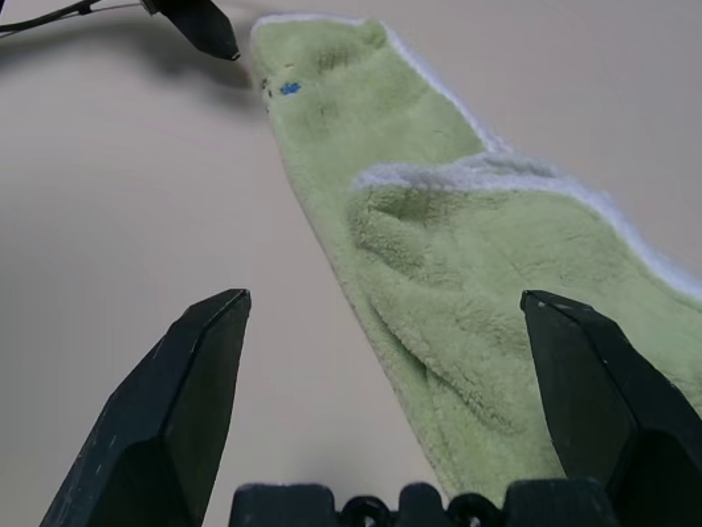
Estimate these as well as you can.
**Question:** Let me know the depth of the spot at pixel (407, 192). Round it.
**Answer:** 9 in.

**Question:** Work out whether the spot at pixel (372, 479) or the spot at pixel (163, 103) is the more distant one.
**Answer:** The spot at pixel (163, 103).

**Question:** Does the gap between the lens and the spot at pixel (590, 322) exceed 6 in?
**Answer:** No.

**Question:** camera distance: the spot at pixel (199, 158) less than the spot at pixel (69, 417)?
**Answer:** No.

